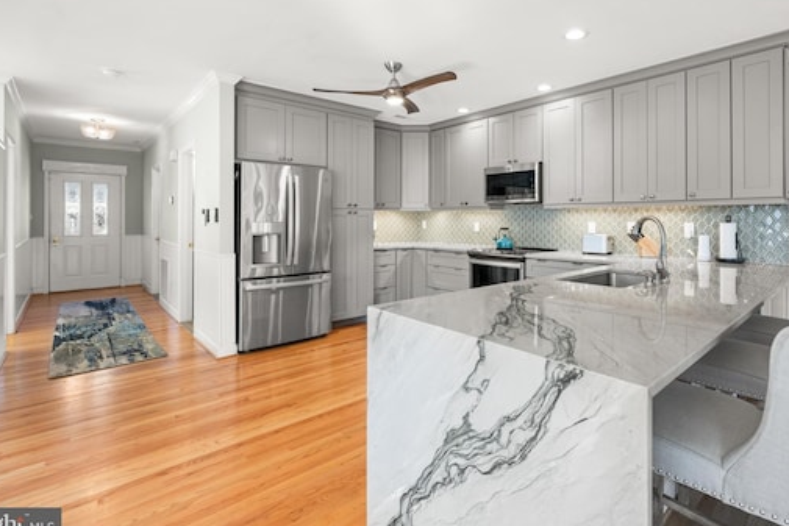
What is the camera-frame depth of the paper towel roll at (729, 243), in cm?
339.8
